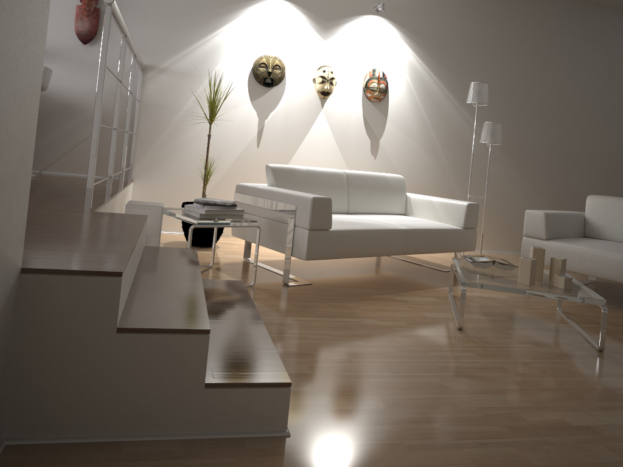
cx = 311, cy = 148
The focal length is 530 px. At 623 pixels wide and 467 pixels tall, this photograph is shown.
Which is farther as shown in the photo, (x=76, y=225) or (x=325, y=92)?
(x=325, y=92)

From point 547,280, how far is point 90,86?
3905 mm

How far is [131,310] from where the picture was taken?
5.24ft

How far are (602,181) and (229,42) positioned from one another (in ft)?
14.4

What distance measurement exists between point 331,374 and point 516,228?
4273 millimetres

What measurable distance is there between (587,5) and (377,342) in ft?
16.7

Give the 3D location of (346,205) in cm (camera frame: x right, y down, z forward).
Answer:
(28, 45, 422)

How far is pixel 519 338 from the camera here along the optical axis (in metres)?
2.71

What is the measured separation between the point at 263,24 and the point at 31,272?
3.97 meters

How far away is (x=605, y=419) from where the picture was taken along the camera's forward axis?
186 centimetres

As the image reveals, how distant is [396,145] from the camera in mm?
5388

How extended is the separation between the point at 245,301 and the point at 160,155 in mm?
2780

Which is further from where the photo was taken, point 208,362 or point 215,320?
point 215,320

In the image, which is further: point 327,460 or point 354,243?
point 354,243

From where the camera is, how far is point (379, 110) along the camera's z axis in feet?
17.5

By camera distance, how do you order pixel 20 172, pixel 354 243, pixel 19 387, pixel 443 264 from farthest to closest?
1. pixel 443 264
2. pixel 354 243
3. pixel 19 387
4. pixel 20 172

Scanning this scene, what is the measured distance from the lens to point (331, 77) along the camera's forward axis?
5.09 meters

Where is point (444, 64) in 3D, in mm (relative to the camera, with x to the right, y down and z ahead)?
(1374, -870, 5507)

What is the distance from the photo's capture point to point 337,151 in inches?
206

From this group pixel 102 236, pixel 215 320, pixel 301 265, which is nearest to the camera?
pixel 102 236

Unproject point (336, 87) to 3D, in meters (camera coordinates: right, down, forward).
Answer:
(0.25, -0.60, 5.23)

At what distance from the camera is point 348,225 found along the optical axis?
11.5ft

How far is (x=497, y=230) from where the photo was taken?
5.67 m
